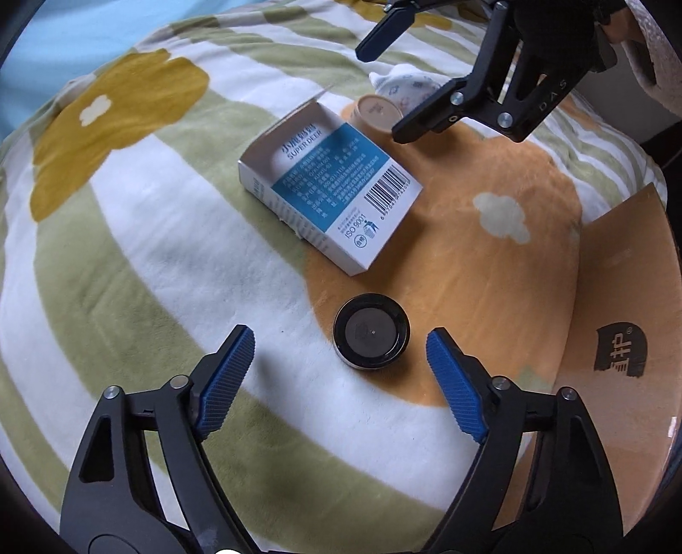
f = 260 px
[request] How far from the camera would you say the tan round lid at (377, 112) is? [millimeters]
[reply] 150 millimeters.
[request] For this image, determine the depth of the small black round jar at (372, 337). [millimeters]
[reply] Looks like 115 millimeters.
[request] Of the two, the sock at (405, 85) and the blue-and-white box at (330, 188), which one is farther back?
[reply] The sock is the more distant one.
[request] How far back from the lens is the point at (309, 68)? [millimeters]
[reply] Roughly 213 millimeters.
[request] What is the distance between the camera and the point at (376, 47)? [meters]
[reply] Roughly 0.142 meters.
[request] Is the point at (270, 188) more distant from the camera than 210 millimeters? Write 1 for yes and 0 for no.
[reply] 0
